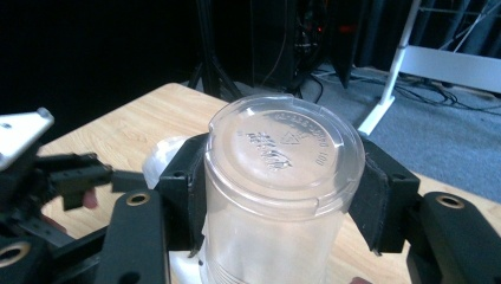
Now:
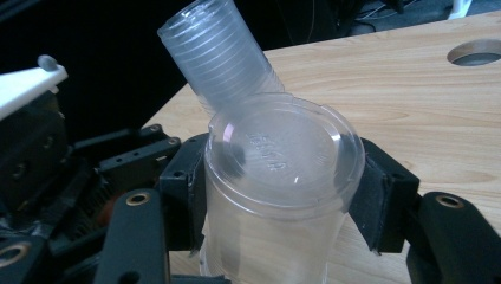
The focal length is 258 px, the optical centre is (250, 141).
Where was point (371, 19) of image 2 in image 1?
[322, 79]
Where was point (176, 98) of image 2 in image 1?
[123, 110]
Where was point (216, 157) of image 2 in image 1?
moved
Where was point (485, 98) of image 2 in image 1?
[363, 242]
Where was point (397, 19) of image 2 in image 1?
[341, 89]
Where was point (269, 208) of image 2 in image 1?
moved
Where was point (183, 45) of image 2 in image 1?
hidden
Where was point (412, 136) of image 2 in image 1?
hidden
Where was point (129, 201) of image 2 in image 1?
on the gripper
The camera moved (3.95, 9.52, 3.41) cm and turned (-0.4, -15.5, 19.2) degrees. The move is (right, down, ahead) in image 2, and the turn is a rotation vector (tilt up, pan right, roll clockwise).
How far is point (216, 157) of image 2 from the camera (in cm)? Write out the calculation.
Match in image 1: it moved, so can't triangulate
Depth: about 8.4 cm
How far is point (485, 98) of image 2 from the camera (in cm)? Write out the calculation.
Match in image 1: (363, 242)
Lens distortion: small
With the camera's turn undone = (363, 242) rotated by (0.4, 15.5, -19.2) degrees = (493, 196)
Parallax in y = 196 - 98 = 98 px
Pixels from centre = 196 - 141 = 55 px
Depth = (focal length * move down - pixels from centre * move ahead) / parallax = (258 * 9.52 - 55 * 3.41) / 98 = (2456.16 - 187.55) / 98 = 2268.61 / 98 = 23.1 cm
